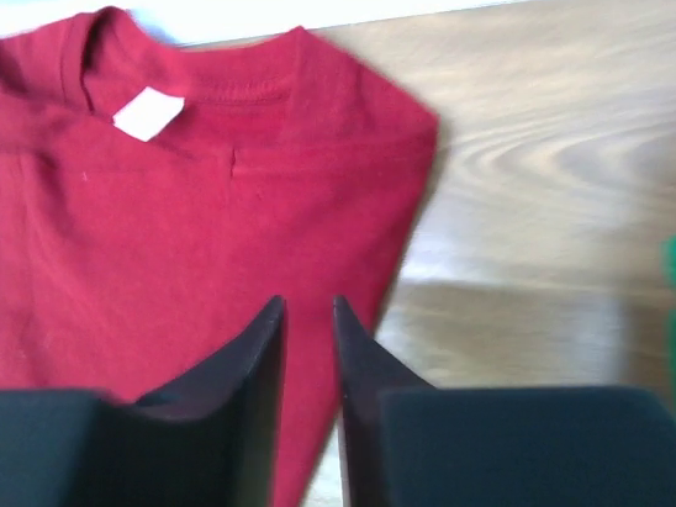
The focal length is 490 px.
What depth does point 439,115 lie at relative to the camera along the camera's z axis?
0.19 m

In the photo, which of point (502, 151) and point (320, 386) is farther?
point (320, 386)

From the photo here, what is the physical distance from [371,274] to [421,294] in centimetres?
2.1

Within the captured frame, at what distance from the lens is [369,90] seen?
197 millimetres

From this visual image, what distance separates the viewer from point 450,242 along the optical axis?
0.610 feet

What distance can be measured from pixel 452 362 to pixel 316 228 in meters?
0.08

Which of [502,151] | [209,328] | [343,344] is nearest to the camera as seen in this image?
[343,344]

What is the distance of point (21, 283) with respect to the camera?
28.9 cm

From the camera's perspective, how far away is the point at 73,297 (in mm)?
268

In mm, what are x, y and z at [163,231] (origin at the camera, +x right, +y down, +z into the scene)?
(-88, -11, 241)

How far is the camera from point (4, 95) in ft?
0.91

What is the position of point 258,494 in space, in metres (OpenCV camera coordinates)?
(-0.014, 0.042, 0.085)

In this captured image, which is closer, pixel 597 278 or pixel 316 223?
pixel 597 278

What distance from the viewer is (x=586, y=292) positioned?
0.17 meters

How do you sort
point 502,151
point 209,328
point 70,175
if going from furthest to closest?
point 70,175 > point 209,328 > point 502,151

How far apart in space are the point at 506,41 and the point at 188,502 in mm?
182

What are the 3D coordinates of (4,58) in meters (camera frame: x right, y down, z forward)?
(-0.204, -0.119, 0.286)

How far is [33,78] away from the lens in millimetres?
278

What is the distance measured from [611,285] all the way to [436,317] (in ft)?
0.20

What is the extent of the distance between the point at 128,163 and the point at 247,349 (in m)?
0.18

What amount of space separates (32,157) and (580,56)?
0.28 meters

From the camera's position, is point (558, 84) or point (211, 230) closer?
point (558, 84)

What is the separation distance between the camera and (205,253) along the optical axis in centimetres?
22.7
